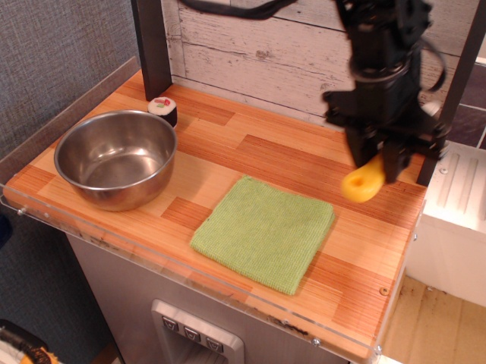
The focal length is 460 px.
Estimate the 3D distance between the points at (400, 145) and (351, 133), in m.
0.042
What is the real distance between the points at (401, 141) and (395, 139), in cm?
0.5
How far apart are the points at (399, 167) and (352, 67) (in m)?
0.091
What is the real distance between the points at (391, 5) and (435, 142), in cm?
11.0
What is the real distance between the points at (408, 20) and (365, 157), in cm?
13.8
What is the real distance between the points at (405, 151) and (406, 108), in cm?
3.2
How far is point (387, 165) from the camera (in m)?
0.367
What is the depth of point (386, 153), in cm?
35.7
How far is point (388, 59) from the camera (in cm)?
29.8
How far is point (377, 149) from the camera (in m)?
0.403
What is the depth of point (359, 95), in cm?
33.6
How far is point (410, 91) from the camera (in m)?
0.342
